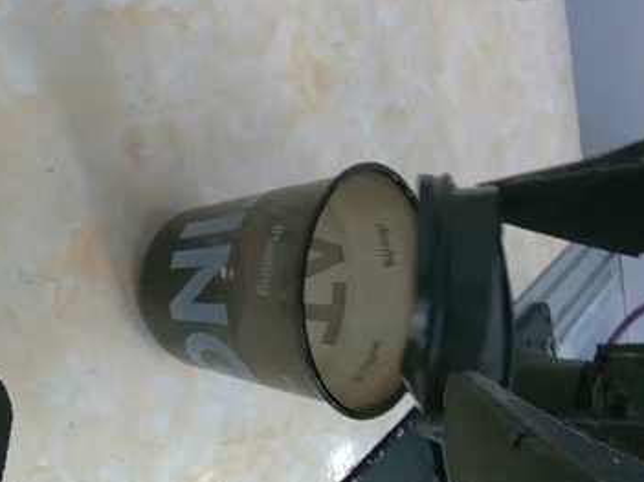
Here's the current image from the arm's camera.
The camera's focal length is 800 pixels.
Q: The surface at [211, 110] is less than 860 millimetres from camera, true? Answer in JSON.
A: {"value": true}
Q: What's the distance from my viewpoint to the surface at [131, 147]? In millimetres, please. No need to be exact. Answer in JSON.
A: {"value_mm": 310}
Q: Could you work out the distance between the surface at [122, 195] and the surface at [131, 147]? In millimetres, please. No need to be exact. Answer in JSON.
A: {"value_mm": 20}
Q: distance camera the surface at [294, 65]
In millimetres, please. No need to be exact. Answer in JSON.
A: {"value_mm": 399}
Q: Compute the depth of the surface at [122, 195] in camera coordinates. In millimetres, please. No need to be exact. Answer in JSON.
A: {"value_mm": 306}
